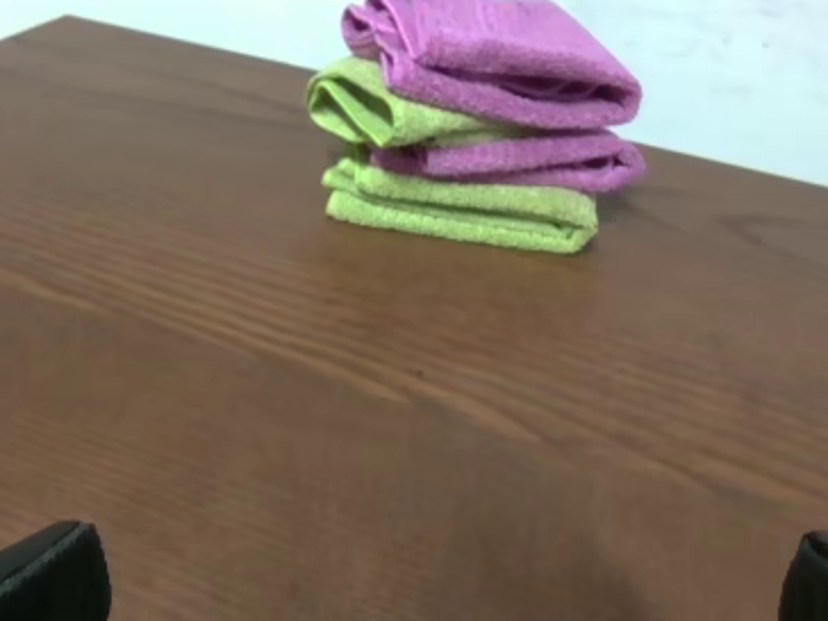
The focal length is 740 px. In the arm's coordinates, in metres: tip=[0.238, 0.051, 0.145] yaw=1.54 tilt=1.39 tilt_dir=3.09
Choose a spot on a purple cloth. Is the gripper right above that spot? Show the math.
Purple cloth: pixel (492, 53)
Going straight down, the gripper lands: below the image
Error right in the image ≈ 0.032 m
Error up in the image ≈ 0.336 m
Image right, in the arm's axes = (cos(yaw), sin(yaw)) = (cos(1.54), sin(1.54)) = (0.031, 1.000)
Image up, in the arm's axes = (-sin(yaw), cos(yaw)) = (-1.000, 0.031)
Move = error right × image right + error up × image up = 0.032 × (0.031, 1.000) + 0.336 × (-1.000, 0.031) = (-0.335, 0.042) m
Target = tip + move = (0.238, 0.051) + (-0.335, 0.042) = (-0.097, 0.093) m
Distance to move = √((-0.335)² + 0.042²) = 0.338 m
Lined up (within 0.02 m)? 0.338 ≥ 0.02, so no
